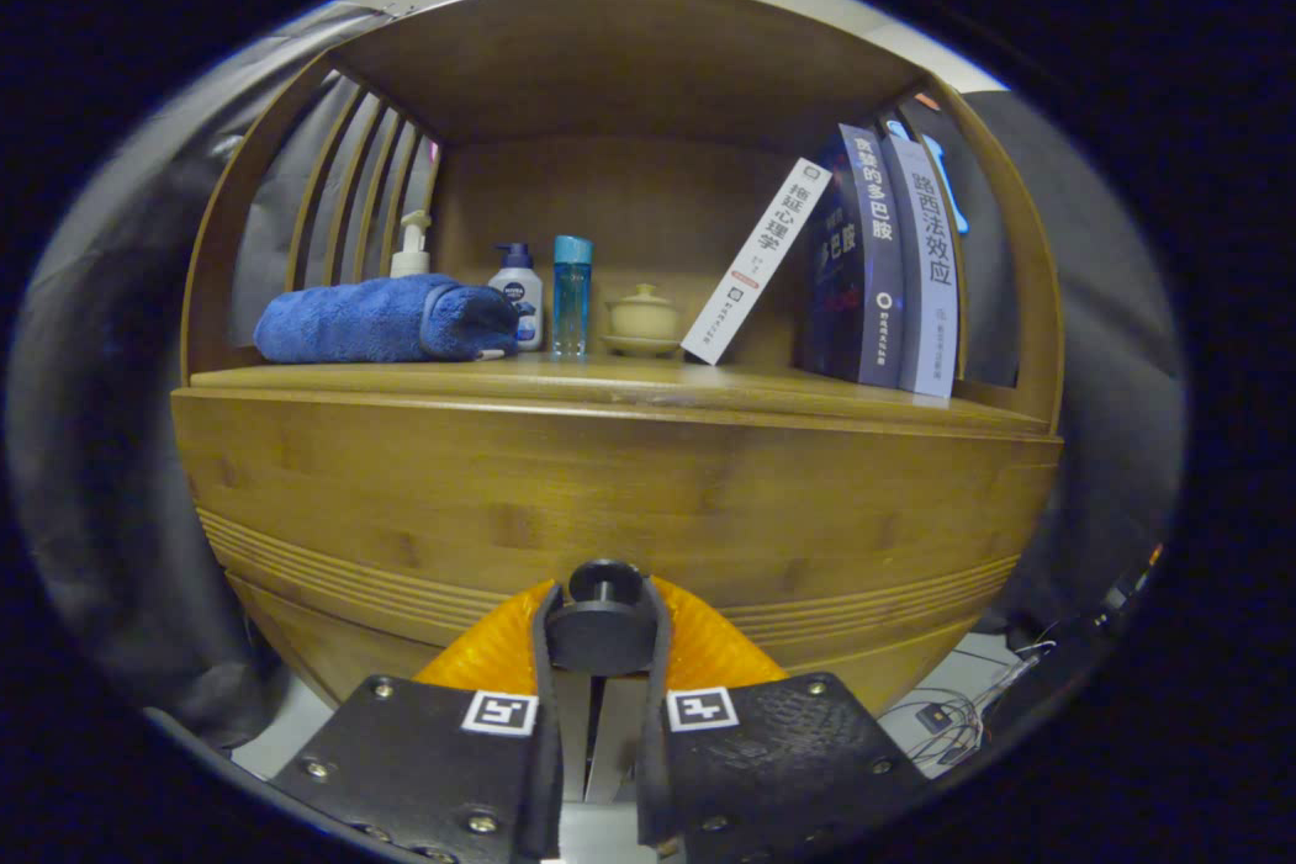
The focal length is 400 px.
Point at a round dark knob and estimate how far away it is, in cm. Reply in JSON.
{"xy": [601, 618], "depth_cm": 11.4}
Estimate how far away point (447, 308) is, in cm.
19.8
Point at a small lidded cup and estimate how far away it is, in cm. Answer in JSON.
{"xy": [644, 318], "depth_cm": 35.6}
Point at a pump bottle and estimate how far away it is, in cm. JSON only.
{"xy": [411, 248], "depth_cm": 35.9}
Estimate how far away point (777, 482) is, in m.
0.147
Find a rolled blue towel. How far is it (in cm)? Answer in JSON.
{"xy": [385, 321], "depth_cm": 19.1}
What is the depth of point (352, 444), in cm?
14.7
